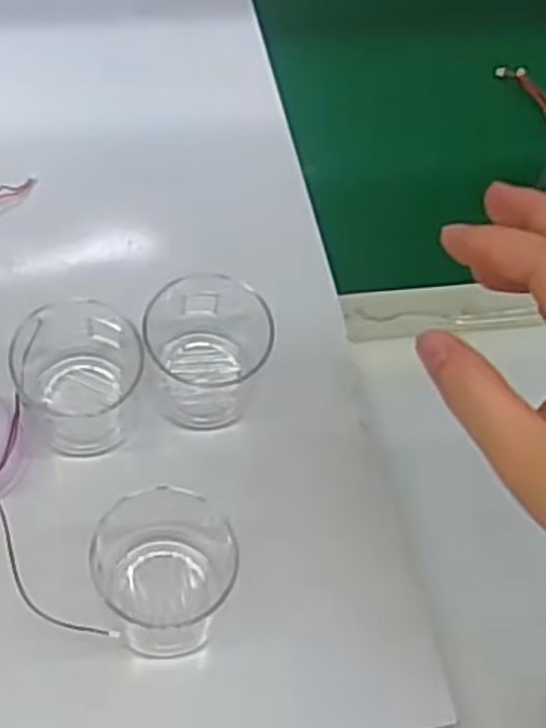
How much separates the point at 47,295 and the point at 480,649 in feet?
0.896

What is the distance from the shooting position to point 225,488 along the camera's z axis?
16.50 inches

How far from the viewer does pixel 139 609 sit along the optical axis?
0.368 m

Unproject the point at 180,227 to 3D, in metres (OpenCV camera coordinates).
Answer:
(-0.053, -0.075, 0.480)

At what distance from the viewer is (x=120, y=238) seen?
0.469 m

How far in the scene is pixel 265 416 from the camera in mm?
435

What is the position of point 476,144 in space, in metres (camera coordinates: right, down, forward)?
(0.126, -0.137, 0.570)

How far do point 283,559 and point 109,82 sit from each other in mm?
318

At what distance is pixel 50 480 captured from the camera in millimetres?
399

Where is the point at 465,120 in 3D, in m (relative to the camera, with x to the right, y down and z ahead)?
(0.122, -0.156, 0.583)

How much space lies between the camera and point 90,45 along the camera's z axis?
55.1 cm

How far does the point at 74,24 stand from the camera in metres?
0.558

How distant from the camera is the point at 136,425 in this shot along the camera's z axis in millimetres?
422

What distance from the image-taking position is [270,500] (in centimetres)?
41.9

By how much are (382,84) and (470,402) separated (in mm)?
353
